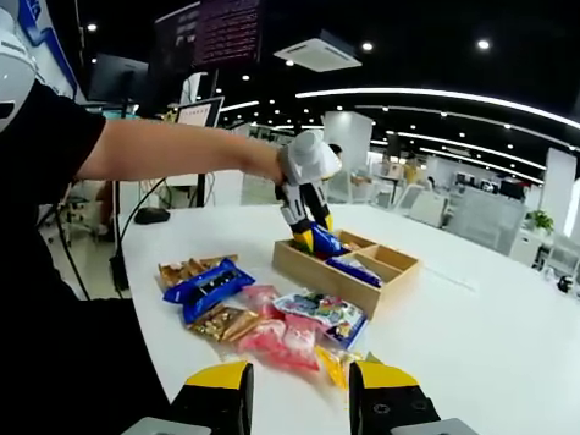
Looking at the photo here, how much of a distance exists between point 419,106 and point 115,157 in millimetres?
5597

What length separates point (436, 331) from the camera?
0.964 ft

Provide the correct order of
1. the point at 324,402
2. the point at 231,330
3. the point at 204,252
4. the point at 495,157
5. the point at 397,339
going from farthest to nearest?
the point at 495,157 > the point at 204,252 > the point at 397,339 > the point at 231,330 > the point at 324,402

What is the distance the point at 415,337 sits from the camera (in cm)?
28.0

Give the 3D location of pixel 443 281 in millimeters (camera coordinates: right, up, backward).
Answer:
(329, -130, -468)

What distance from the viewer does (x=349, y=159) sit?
5.382 metres

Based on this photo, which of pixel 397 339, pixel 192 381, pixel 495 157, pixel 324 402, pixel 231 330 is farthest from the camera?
pixel 495 157

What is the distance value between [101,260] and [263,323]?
2.250 m

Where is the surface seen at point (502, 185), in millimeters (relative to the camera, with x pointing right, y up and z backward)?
(4775, 901, -4353)

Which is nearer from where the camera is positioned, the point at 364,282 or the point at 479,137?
the point at 364,282

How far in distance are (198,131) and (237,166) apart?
8.5 cm

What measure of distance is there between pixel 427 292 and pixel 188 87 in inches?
158.78

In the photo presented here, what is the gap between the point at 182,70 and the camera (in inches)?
33.75

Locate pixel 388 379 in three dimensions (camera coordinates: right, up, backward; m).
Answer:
(0.037, -0.060, -0.078)

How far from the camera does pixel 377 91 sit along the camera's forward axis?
4144 millimetres

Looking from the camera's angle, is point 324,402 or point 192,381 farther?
point 324,402

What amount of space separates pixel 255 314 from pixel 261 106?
5.649 m

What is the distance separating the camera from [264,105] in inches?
207.23

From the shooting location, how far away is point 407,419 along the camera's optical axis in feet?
0.168

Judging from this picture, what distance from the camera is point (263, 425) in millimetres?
150

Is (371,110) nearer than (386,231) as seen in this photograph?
No

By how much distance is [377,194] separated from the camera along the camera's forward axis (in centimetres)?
372.2

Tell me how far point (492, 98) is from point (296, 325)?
174.01 inches
